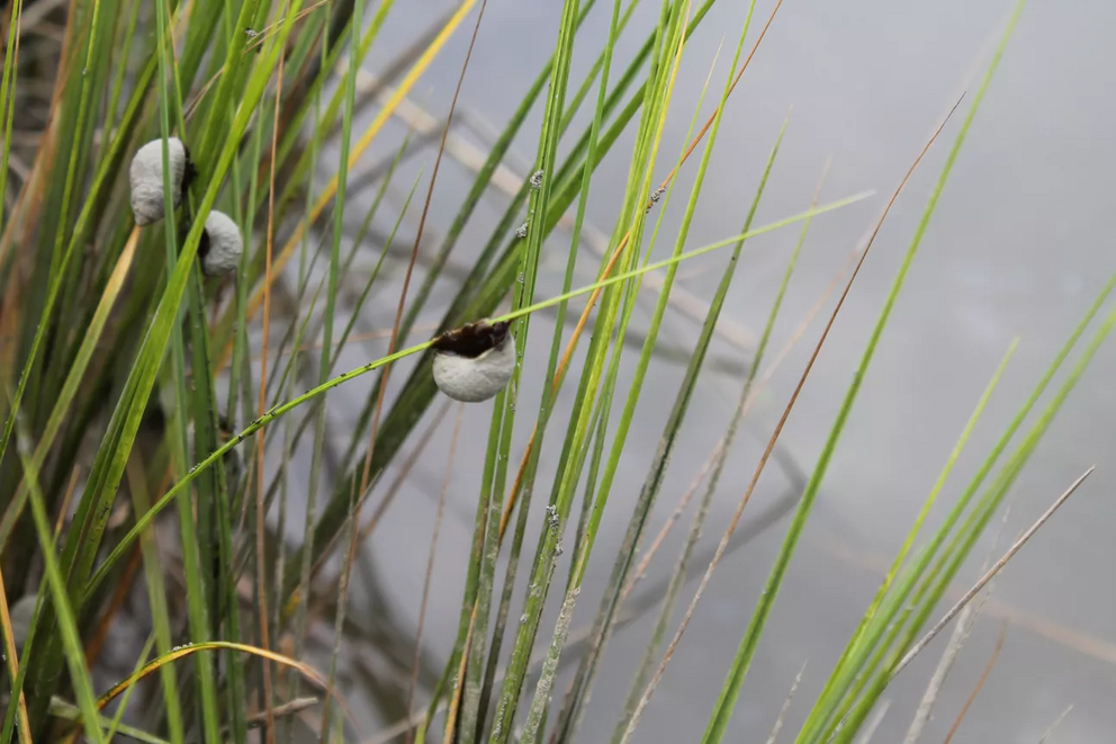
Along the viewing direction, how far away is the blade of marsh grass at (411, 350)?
about 23.1cm
